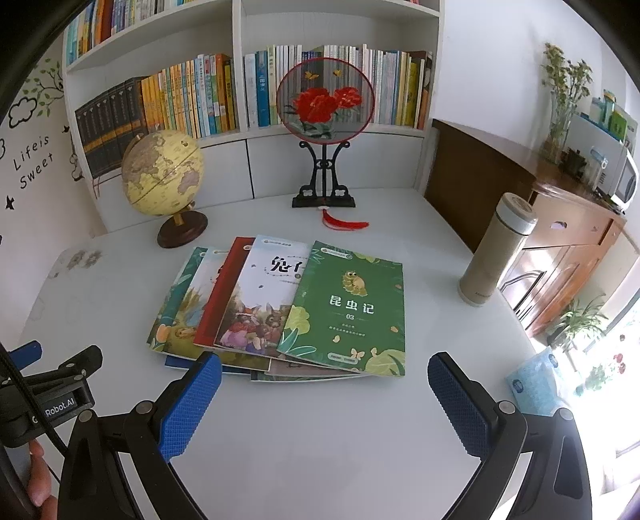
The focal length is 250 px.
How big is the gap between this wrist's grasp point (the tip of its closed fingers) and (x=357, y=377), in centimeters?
20.6

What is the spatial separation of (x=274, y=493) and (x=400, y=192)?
74.3cm

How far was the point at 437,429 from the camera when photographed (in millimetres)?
255

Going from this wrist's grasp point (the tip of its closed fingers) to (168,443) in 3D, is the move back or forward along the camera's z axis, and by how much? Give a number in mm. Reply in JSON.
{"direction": "back", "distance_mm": 75}

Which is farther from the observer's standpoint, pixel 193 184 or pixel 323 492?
pixel 193 184

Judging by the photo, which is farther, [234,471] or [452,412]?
[234,471]

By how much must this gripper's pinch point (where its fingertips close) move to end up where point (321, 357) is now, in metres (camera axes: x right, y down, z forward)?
(-0.004, 0.056, 0.168)

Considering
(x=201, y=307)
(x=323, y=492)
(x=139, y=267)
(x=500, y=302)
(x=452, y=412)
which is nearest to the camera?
(x=452, y=412)

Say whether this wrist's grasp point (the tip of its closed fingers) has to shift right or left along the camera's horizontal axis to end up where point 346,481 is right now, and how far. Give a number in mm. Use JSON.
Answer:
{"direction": "right", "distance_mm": 26}

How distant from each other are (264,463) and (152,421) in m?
0.241

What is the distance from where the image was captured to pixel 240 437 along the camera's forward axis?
248mm

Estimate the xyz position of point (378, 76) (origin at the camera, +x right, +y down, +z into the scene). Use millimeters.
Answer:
(143, -536, 460)

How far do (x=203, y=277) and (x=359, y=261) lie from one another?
0.899ft

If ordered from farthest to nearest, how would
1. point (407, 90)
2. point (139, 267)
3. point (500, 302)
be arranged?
point (407, 90) > point (139, 267) > point (500, 302)

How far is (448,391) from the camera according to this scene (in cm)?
8.2

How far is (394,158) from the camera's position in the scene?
1.996 ft

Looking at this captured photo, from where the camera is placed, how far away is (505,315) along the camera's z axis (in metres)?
0.373

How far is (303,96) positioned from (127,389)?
62.4 centimetres

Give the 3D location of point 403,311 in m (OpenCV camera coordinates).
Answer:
(0.122, 0.044, 0.360)

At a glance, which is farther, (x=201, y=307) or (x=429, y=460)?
(x=201, y=307)

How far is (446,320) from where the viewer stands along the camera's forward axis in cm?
37.0

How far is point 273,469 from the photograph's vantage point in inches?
8.80

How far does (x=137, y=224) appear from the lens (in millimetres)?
564

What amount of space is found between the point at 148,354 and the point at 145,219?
0.457 m

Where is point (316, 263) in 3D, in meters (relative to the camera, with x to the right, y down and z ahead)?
(-0.011, -0.033, 0.406)

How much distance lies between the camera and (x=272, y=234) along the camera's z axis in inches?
20.17

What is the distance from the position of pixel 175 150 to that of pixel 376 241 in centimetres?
44.5
